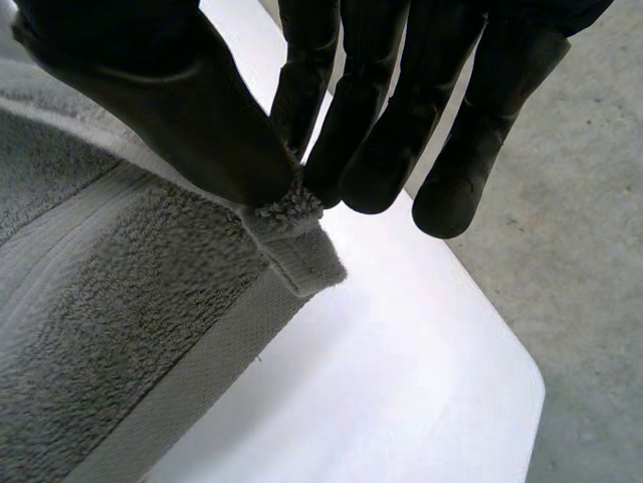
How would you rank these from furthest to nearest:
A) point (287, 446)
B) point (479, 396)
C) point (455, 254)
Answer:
1. point (455, 254)
2. point (479, 396)
3. point (287, 446)

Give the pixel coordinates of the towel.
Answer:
[121, 303]

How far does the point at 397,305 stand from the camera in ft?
1.574

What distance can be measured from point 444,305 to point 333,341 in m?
0.235

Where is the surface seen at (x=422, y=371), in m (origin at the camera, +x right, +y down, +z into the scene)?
(0.116, 0.148, 0.438)

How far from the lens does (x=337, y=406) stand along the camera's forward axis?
0.344 m

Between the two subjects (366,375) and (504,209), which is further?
(504,209)

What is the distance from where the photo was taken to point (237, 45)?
625 millimetres

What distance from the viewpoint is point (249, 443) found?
0.284m

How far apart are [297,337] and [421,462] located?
6.61 inches

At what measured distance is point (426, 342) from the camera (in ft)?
1.552

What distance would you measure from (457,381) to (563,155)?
34.1 cm

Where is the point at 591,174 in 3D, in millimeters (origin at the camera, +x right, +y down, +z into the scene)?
(369, -86, 529)

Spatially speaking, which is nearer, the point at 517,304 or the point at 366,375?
the point at 366,375

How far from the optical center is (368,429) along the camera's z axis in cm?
35.2

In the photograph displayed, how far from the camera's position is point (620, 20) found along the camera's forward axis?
473 millimetres

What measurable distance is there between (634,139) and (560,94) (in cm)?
10.6

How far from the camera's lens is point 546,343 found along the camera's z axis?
0.621 meters
